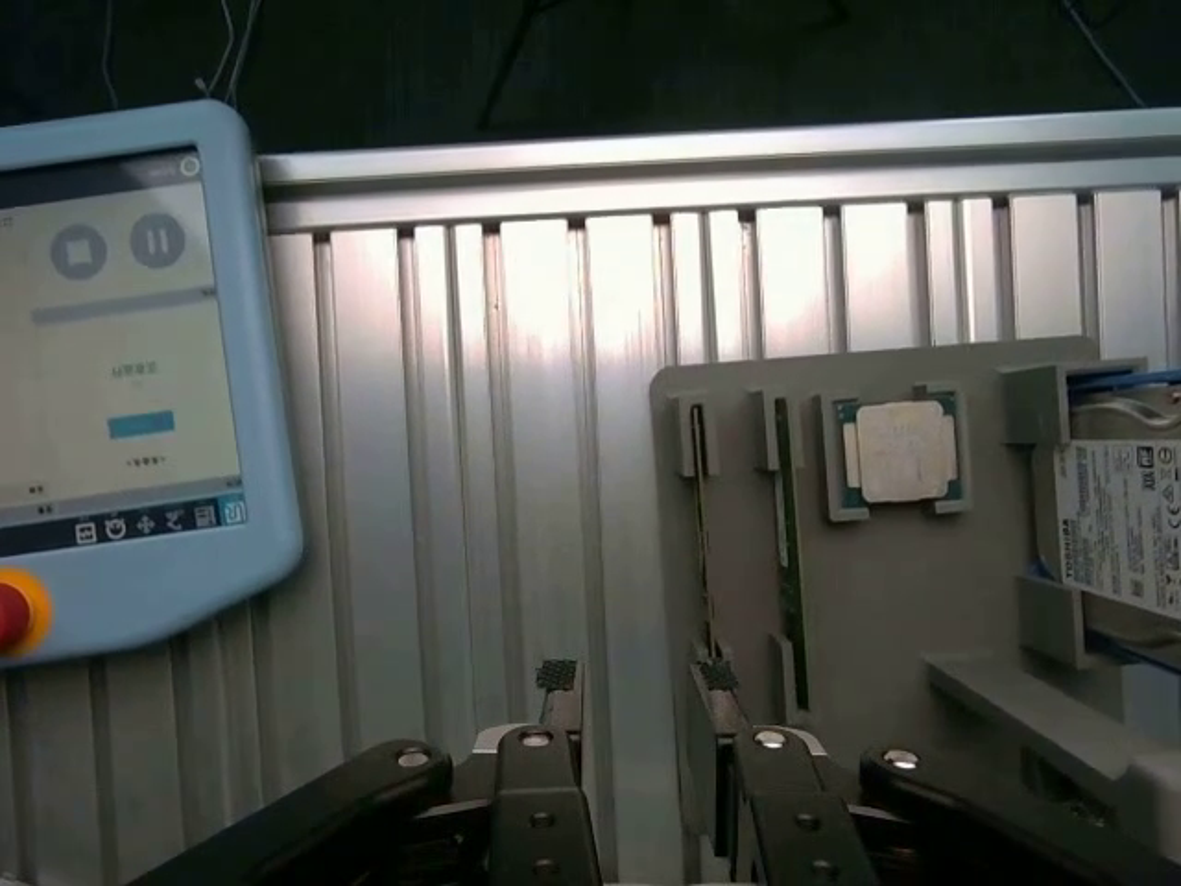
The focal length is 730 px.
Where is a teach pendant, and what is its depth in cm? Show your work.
Pixel: (113, 368)
Edge pixels: (92, 117), (157, 639)
Size in the image = sqrt((157 - 92)^2 + (639 - 117)^2) = 526 px
True size ≈ 22.6 cm
Depth = focal length * true size / size in the image = 730 * 22.6 / 526 = 31.4 cm
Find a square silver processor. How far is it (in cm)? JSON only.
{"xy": [899, 453], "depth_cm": 31.9}
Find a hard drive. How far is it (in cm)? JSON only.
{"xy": [1124, 525], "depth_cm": 27.0}
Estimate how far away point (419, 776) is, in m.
0.09
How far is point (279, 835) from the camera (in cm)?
8.0
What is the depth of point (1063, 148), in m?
0.34
